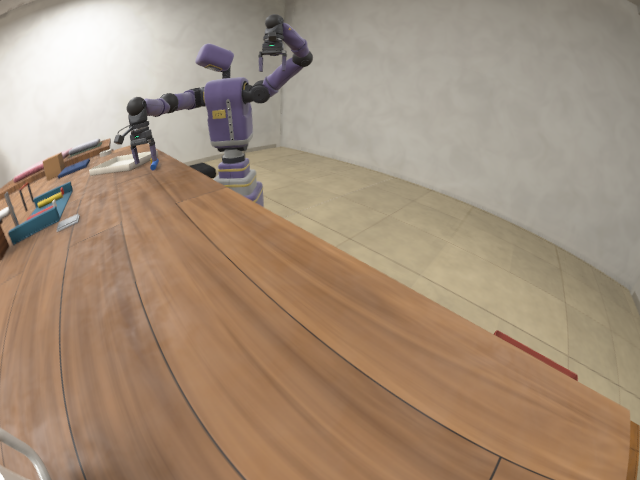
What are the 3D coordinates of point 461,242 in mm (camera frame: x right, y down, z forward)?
(1225, 22, 1879)

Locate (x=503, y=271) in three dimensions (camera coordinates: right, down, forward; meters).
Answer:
(1.443, 0.248, 1.541)

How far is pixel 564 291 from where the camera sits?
4.264 feet

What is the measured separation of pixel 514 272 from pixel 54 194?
276.8 centimetres

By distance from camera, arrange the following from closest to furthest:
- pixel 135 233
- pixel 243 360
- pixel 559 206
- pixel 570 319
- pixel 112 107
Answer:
pixel 243 360 < pixel 135 233 < pixel 570 319 < pixel 559 206 < pixel 112 107

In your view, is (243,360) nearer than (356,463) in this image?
No

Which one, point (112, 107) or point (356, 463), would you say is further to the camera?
point (112, 107)

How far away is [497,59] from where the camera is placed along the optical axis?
5.552 ft

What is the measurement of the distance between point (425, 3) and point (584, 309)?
12.289ft

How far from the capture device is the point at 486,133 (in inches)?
86.67

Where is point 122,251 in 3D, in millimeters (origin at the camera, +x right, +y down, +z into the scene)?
(-318, 19, 305)

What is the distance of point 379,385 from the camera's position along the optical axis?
0.575ft

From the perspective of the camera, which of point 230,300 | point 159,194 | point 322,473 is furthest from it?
point 159,194

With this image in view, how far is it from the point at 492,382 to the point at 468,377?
0.093ft

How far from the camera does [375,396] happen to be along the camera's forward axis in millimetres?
167

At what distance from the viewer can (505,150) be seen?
211.2 cm

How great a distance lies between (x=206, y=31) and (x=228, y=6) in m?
0.64

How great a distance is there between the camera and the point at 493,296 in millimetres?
1314

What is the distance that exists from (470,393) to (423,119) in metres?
3.27

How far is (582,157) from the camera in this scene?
142.0 cm

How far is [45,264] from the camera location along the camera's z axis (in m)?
0.24

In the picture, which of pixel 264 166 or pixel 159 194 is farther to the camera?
pixel 264 166

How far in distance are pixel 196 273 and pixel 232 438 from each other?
8.09 inches
